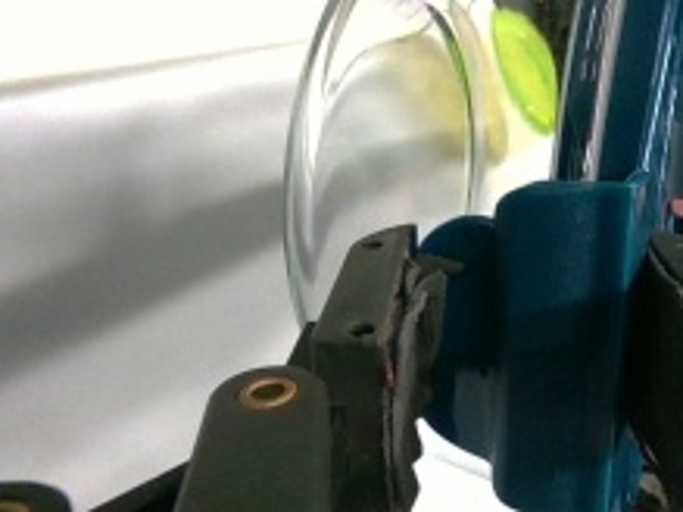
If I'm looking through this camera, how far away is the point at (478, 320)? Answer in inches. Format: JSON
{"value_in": 4}
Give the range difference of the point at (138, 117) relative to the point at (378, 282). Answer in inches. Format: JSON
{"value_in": 8}
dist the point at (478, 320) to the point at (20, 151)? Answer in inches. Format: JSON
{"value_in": 8}
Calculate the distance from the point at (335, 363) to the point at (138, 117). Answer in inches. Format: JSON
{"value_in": 9}
